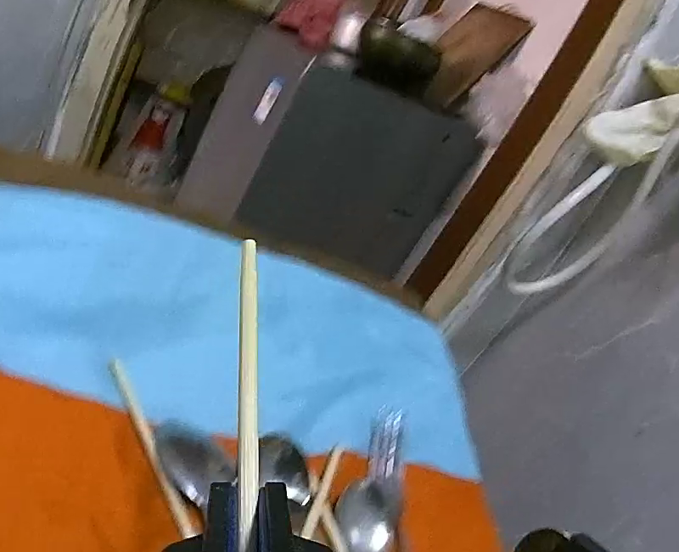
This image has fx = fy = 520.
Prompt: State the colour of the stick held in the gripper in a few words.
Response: Pale yellow or light wood

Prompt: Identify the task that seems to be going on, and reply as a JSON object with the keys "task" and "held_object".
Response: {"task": "picking up or sorting utensils", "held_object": "chopstick"}

Prompt: What's the distance from my viewpoint to the grey cabinet at (x=349, y=167)? Use a full sentence.
Response: From where the picture was taken, the grey cabinet at (x=349, y=167) is about 117cm away.

Prompt: Report the depth value at pixel (x=548, y=55). Use a full sentence.
Response: The camera is separated from pixel (x=548, y=55) by 114cm.

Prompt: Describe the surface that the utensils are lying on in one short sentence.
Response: The utensils are on a table covered with blue and orange cloth.

